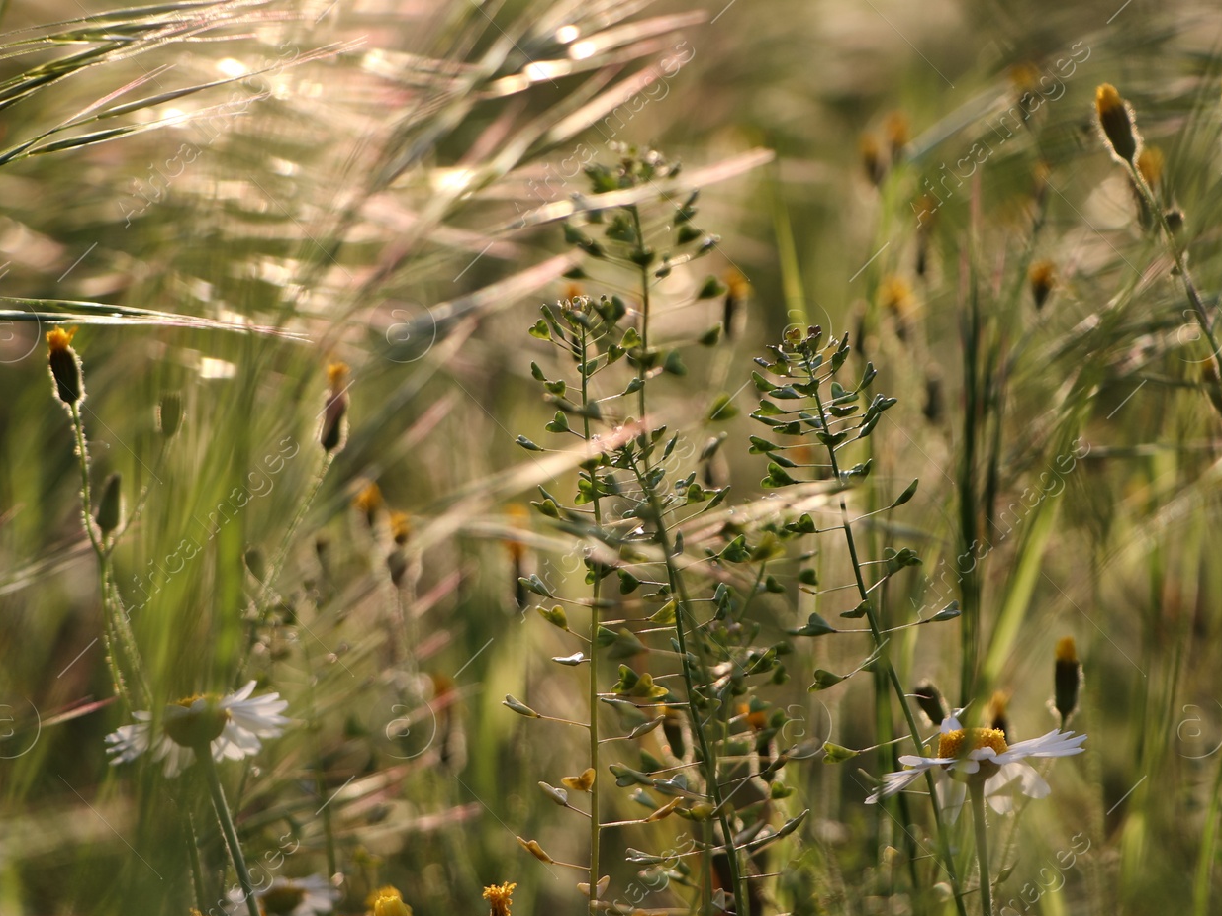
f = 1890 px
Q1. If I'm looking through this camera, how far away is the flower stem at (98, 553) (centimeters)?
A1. Around 28.8 centimeters.

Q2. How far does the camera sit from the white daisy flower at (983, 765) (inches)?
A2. Close to 11.0 inches.

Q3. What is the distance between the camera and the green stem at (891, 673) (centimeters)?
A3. It's roughly 28.4 centimeters from the lens.

